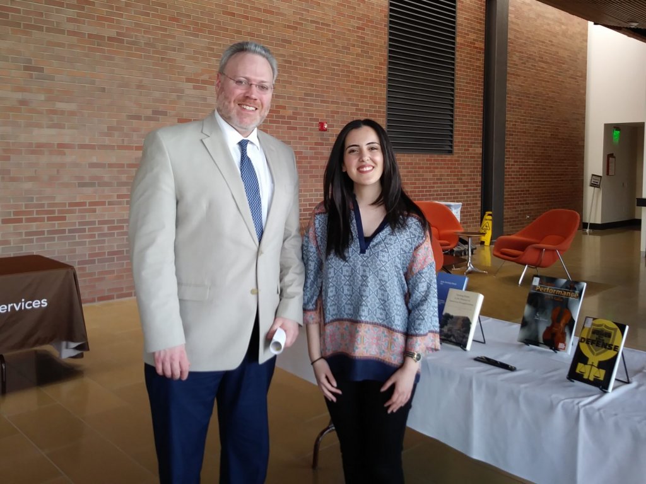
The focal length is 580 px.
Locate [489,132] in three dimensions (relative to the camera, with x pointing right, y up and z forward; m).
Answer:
(3.09, 2.05, 10.71)

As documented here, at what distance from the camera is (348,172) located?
1.77 meters

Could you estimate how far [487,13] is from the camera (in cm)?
1046

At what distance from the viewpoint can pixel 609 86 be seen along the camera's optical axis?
42.0ft

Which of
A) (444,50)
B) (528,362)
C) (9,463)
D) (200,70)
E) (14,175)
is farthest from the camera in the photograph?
(444,50)

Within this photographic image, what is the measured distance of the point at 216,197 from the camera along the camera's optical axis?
1.69 metres

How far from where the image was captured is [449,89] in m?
10.0

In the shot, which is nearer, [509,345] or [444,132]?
[509,345]

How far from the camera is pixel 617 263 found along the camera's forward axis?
28.7ft

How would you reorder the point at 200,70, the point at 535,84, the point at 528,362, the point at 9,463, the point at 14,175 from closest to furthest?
the point at 528,362 → the point at 9,463 → the point at 14,175 → the point at 200,70 → the point at 535,84

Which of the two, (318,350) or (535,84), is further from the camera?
(535,84)

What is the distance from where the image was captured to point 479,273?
7746 mm

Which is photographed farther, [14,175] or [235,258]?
[14,175]

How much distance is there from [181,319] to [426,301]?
726mm

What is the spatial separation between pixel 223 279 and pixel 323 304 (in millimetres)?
327

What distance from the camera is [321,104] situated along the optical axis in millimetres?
7926

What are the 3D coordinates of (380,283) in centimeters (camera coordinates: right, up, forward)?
(17, -12, 170)

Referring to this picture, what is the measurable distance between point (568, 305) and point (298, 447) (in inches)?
61.4

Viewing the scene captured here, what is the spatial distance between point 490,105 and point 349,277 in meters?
9.75

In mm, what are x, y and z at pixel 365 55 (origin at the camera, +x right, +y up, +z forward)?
(630, 2768, 8516)

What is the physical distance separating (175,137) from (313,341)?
2.48ft

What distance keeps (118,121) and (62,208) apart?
1056 millimetres

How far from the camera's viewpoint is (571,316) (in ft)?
6.82
